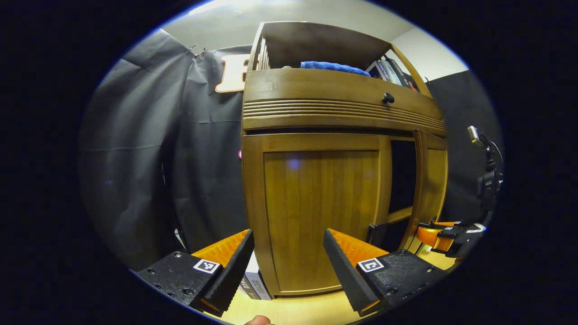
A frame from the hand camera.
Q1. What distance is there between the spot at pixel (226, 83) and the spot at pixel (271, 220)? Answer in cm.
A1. 71.5

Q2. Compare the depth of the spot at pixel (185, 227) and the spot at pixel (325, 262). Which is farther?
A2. spot at pixel (185, 227)

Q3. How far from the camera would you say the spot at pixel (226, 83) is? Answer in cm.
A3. 56.0

